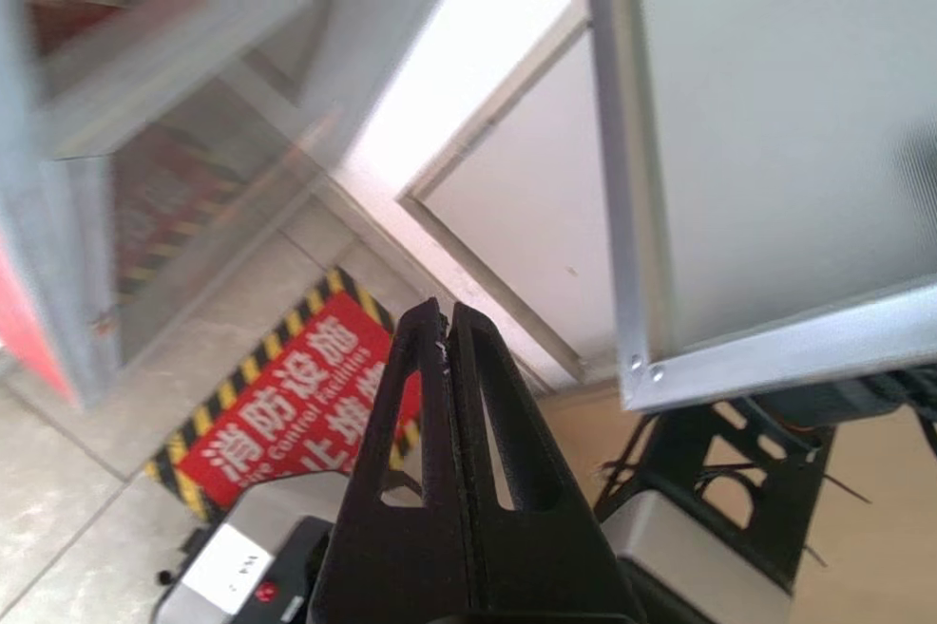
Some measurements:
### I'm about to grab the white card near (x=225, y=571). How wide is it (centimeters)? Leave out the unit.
9.9

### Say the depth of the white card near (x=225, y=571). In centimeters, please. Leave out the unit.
95.1

